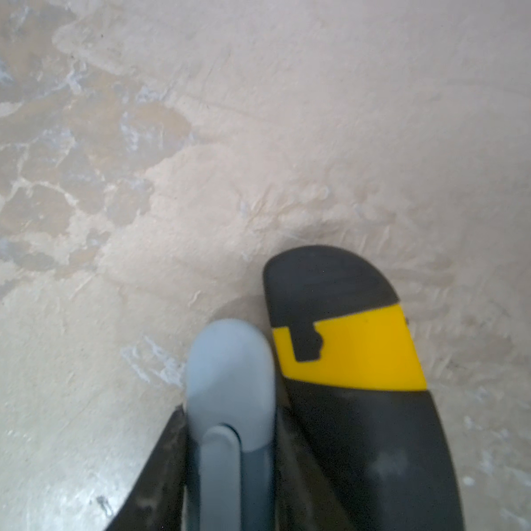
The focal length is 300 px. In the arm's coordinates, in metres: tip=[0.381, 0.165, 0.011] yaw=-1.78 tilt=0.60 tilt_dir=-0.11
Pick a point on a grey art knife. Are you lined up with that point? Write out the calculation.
Grey art knife: pixel (228, 363)
Going straight down, the gripper lands at: (231, 433)
Offset right in the image: about 0.000 m
Offset up in the image: about 0.021 m
Image right, in the arm's axes = (cos(yaw), sin(yaw)) = (cos(-1.78), sin(-1.78)) = (-0.208, -0.978)
Image up, in the arm's axes = (-sin(yaw), cos(yaw)) = (0.978, -0.208)
Move = offset right * image right + offset up * image up = 0.000 * (-0.208, -0.978) + 0.021 * (0.978, -0.208) = (0.021, -0.004) m
Target = tip + move = (0.381, 0.165) + (0.021, -0.004) = (0.402, 0.161) m
Length of the move = sqrt(0.021^2 + (-0.004)^2) = 0.021 m
Lined up (within 0.02 m)? 0.021 >= 0.02, so no
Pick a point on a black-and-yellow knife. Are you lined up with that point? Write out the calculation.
Black-and-yellow knife: pixel (348, 349)
Going straight down, the gripper lands at: (231, 433)
Offset right in the image: about 0.033 m
Offset up in the image: about 0.026 m
Image right, in the arm's axes = (cos(yaw), sin(yaw)) = (cos(-1.78), sin(-1.78)) = (-0.208, -0.978)
Image up, in the arm's axes = (-sin(yaw), cos(yaw)) = (0.978, -0.208)
Move = offset right * image right + offset up * image up = 0.033 * (-0.208, -0.978) + 0.026 * (0.978, -0.208) = (0.019, -0.038) m
Target = tip + move = (0.381, 0.165) + (0.019, -0.038) = (0.400, 0.127) m
Length of the move = sqrt(0.019^2 + (-0.038)^2) = 0.042 m
Lined up (within 0.02 m)? 0.042 >= 0.02, so no
